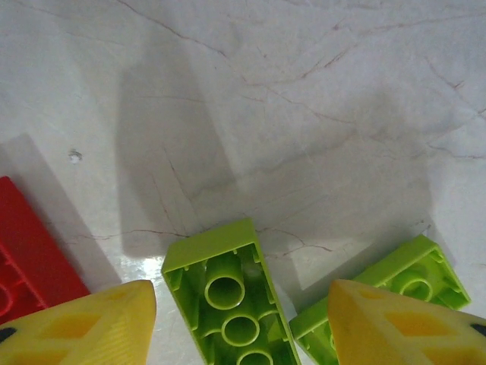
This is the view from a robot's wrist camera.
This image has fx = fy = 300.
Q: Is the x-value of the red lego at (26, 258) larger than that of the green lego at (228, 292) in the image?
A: no
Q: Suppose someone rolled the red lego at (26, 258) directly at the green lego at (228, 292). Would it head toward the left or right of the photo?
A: right
